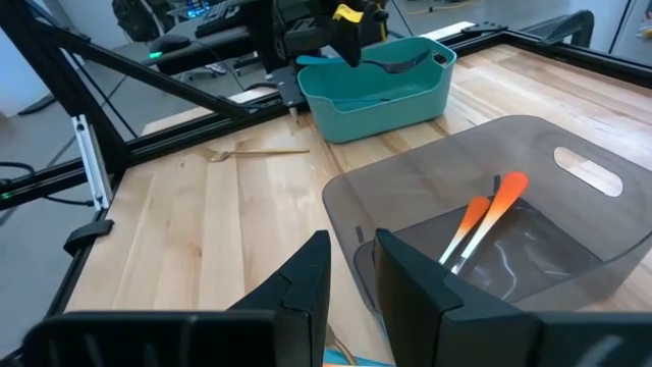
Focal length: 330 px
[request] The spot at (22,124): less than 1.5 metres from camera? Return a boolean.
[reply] false
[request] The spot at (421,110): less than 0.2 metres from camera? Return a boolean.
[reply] false
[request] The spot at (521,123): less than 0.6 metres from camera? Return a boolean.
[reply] true
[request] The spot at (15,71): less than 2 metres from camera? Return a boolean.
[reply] false
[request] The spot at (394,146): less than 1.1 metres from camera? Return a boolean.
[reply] true
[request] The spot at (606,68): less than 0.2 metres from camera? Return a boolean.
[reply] false
